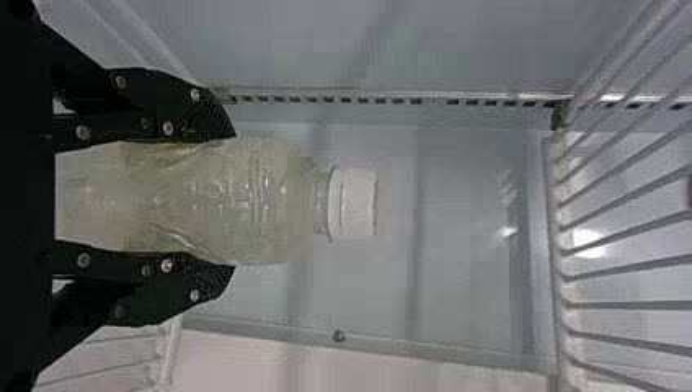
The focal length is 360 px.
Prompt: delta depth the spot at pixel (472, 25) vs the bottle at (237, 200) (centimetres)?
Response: ~7.0 centimeters.

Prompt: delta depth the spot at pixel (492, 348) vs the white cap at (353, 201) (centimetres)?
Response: ~11.9 centimeters.

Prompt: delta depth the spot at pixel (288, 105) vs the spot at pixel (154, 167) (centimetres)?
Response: ~17.0 centimeters.

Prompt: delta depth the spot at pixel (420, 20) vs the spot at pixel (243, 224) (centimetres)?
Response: ~7.1 centimeters.

